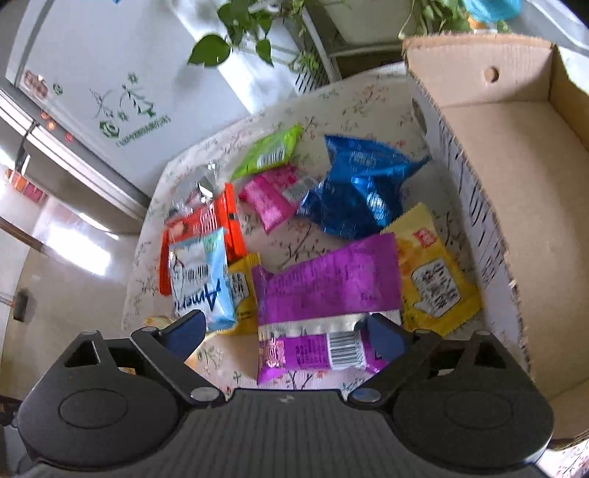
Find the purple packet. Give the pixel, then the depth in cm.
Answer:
(328, 291), 16.4 cm

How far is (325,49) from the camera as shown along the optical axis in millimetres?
477

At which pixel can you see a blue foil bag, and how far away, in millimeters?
(363, 188), 183 millimeters

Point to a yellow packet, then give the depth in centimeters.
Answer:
(431,279), 16.0 centimeters

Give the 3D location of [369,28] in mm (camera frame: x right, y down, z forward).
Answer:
(175, -469, 413)

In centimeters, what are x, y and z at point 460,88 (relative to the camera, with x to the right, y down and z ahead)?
(17.5, -16.3, 19.6)

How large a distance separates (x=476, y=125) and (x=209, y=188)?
0.285 metres

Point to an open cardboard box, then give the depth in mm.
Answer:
[515, 191], 159 mm

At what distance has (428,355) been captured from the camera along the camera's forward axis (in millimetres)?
70

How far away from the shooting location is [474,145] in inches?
7.50

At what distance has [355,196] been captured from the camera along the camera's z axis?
0.611ft

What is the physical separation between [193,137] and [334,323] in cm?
44.8

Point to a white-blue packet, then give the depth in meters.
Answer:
(201, 279), 0.212 meters

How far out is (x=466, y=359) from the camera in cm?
6.2

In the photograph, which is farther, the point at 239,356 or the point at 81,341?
the point at 239,356

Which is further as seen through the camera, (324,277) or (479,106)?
(479,106)

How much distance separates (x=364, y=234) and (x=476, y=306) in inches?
3.84

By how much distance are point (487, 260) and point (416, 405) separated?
0.118 meters

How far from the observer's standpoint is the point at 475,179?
0.120 metres

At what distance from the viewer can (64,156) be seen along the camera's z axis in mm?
541

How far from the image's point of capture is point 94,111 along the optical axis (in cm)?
42.0

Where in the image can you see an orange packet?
(206,228)

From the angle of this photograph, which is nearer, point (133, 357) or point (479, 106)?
point (133, 357)
